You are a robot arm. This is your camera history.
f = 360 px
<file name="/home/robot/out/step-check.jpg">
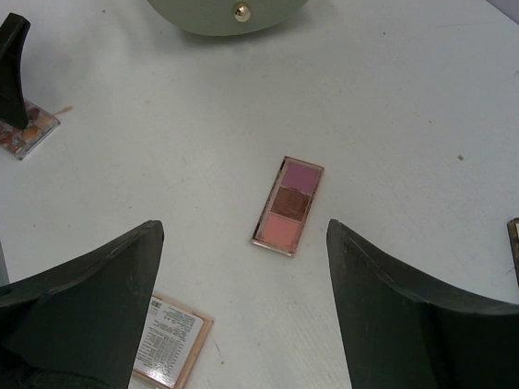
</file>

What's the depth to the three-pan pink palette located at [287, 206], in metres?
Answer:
The three-pan pink palette located at [287, 206] appears at a camera distance of 0.376 metres.
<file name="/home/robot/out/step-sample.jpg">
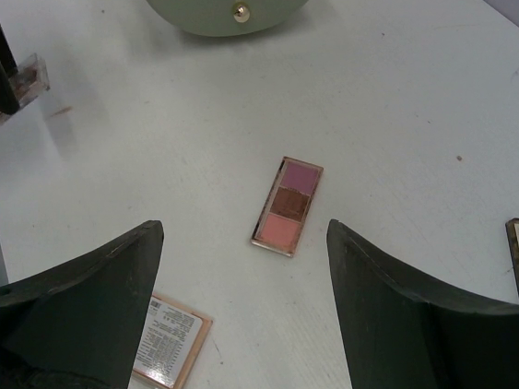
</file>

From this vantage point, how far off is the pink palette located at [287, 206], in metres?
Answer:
The depth at the pink palette located at [287, 206] is 0.377 metres.
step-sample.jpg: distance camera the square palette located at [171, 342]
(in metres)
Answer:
The camera sees the square palette located at [171, 342] at a depth of 0.317 metres.
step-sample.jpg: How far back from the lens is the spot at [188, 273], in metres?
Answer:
Measured from the camera, the spot at [188, 273] is 0.353 metres away.
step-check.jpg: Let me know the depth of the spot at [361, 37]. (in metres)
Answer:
The depth of the spot at [361, 37] is 0.488 metres.
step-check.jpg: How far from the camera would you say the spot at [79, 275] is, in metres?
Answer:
Measured from the camera, the spot at [79, 275] is 0.089 metres away.
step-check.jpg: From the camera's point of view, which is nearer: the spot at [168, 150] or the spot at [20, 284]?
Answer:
Out of the spot at [168, 150] and the spot at [20, 284], closest to the camera is the spot at [20, 284].
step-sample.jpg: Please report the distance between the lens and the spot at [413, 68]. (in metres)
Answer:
The spot at [413, 68] is at a depth of 0.462 metres.
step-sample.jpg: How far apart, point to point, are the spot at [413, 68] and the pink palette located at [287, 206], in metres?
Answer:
The Euclidean distance from the spot at [413, 68] to the pink palette located at [287, 206] measures 0.258 metres.
